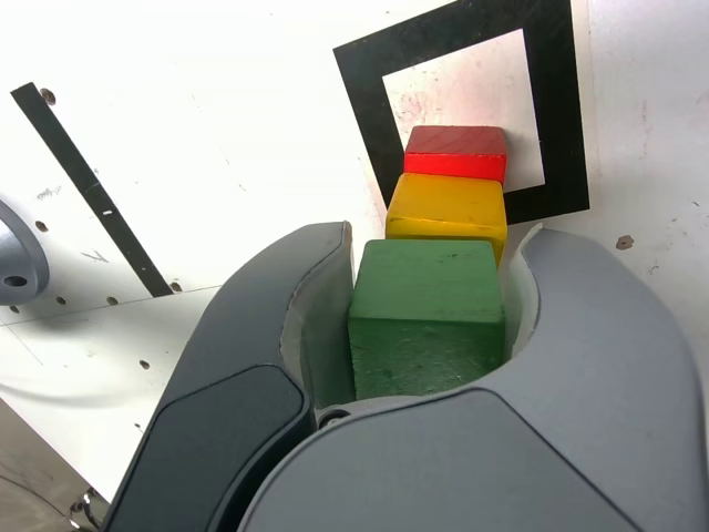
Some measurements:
How far away does the yellow cube at (447, 211) sit from the point where this was shot?

150 mm.

Estimate the true distance between the green cube at (427, 310) and the yellow cube at (447, 211).

55 mm.

I want the depth gap: how far behind the green cube at (427, 310) is point (408, 71)?

87 mm.

How far away from the viewer does the red cube at (456, 152) sit?

170 mm.

